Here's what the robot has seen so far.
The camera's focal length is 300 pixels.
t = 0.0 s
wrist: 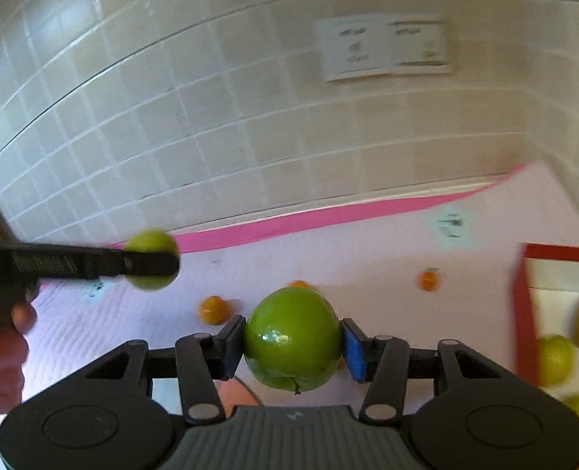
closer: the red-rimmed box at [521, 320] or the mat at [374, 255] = the red-rimmed box
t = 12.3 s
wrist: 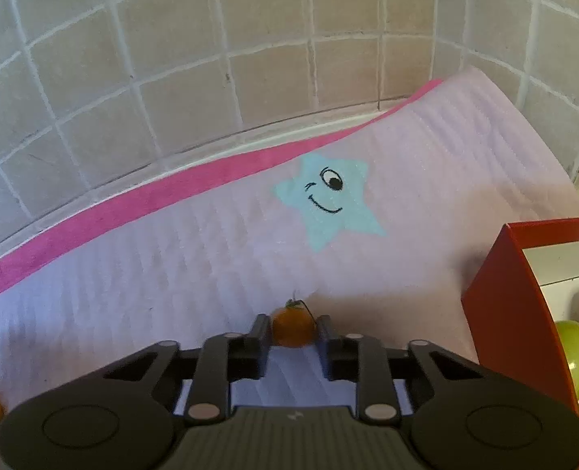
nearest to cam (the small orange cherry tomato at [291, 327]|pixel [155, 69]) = the small orange cherry tomato at [291, 327]
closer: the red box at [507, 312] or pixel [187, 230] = the red box at [507, 312]
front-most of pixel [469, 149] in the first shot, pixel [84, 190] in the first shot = pixel [469, 149] in the first shot
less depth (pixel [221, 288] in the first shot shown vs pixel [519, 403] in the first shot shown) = pixel [519, 403] in the first shot shown
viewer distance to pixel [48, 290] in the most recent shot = 7.3 inches
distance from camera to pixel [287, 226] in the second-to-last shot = 17.6 inches
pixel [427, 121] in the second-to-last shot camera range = 14.5 inches
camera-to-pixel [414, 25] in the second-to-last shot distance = 11.4 inches
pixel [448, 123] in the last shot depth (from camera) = 8.3 inches
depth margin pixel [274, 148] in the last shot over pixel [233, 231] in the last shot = 1.9 inches
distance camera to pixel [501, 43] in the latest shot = 6.9 inches
